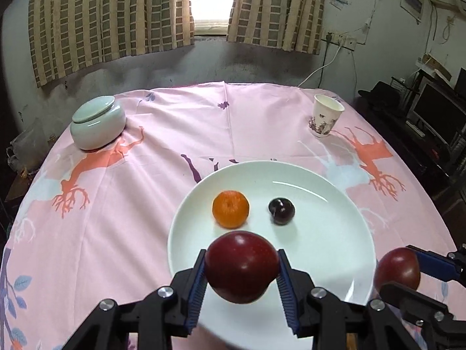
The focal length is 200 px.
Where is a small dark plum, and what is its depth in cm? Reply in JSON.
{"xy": [281, 211], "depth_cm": 25.1}
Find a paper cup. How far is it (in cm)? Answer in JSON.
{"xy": [326, 120], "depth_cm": 38.2}
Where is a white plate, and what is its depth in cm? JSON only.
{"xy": [334, 243], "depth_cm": 25.3}
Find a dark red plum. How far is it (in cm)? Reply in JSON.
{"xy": [242, 267], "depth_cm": 9.3}
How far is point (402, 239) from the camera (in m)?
0.260
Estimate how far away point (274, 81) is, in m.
0.989
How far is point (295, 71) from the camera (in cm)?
94.6
